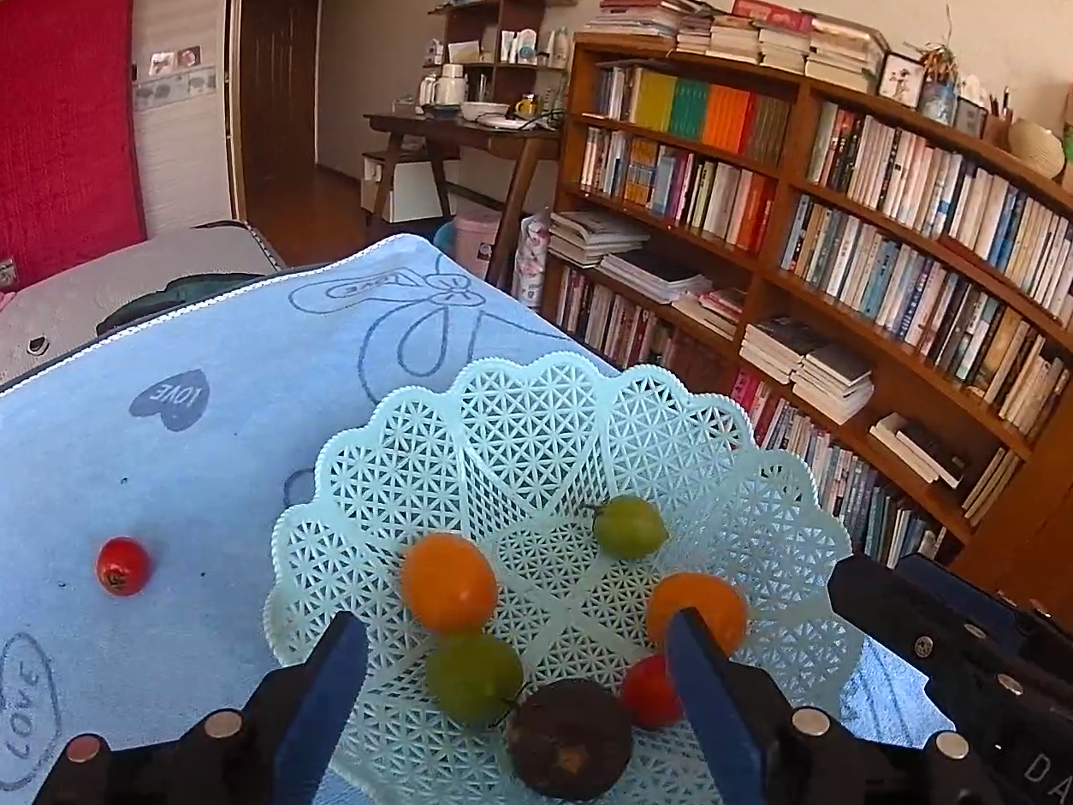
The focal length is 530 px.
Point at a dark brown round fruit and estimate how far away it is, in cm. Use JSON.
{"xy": [572, 731], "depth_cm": 15.0}
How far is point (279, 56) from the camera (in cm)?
337.2
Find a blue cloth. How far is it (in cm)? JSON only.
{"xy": [181, 430], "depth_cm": 28.3}
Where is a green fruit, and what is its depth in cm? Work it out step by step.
Location: (471, 670)
Edges: (426, 679), (523, 679)
Size in the image = 523 - 426 = 97 px
Real size: about 3.3 cm
Depth = focal length * real size / size in the image = 530 * 3.3 / 97 = 18.0 cm
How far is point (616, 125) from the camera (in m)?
1.335
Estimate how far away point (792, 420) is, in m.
1.265
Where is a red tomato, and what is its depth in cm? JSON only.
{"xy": [648, 689], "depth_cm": 17.5}
